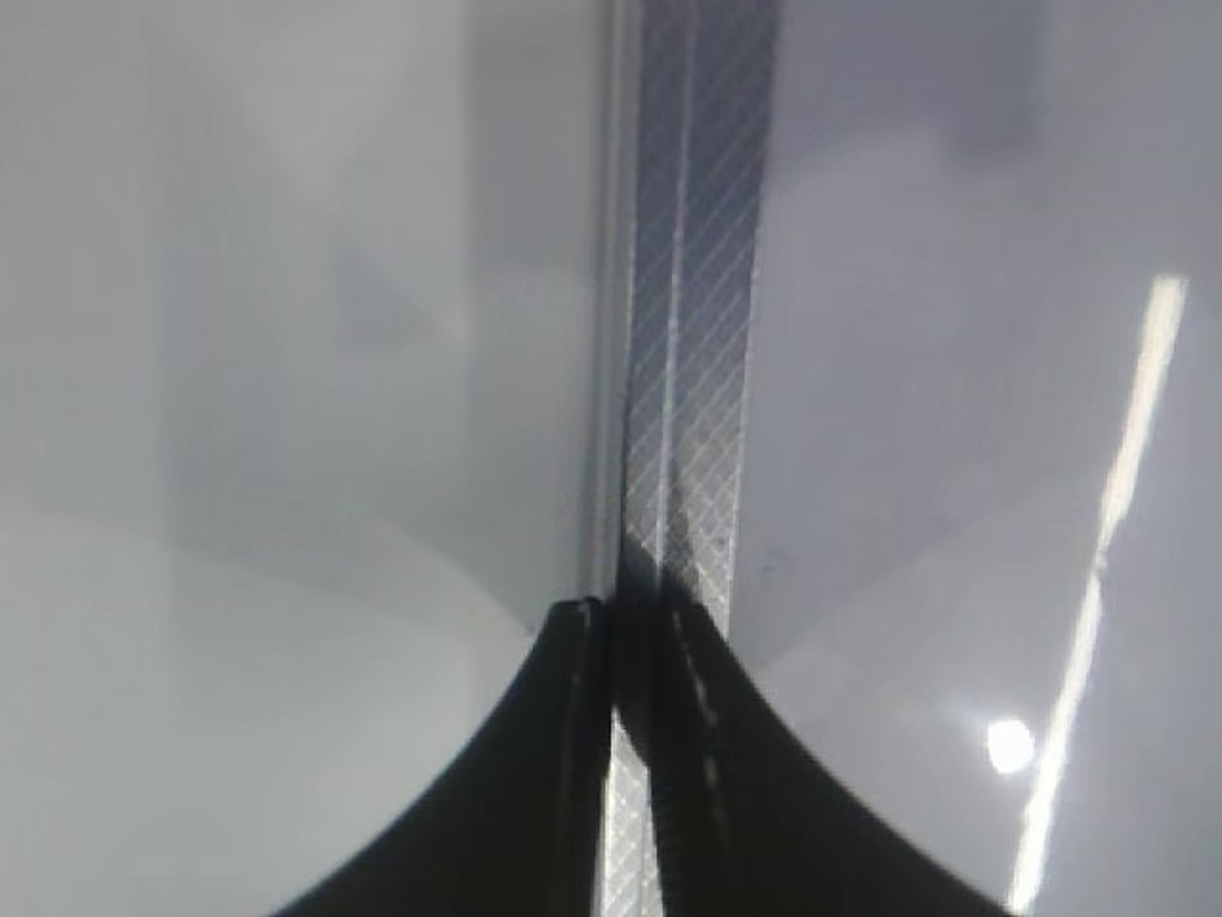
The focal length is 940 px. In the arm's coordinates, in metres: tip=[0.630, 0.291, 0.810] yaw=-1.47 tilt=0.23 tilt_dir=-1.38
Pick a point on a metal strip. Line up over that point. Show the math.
Metal strip: pixel (697, 287)
Where the gripper would land: (600, 622)
Error right in the image ≈ 0.012 m
Error up in the image ≈ 0.049 m
Image right, in the arm's axes = (cos(yaw), sin(yaw)) = (cos(-1.47), sin(-1.47)) = (0.101, -0.995)
Image up, in the arm's axes = (-sin(yaw), cos(yaw)) = (0.995, 0.101)
Move = error right · image right + error up · image up = 0.012 · (0.101, -0.995) + 0.049 · (0.995, 0.101) = (0.050, -0.007) m
Goal = tip + move = (0.630, 0.291) + (0.050, -0.007) = (0.680, 0.284) m
Length of the move = √(0.050² + (-0.007)²) = 0.050 m
Lined up already (within 0.02 m)? 0.050 ≥ 0.02, so no
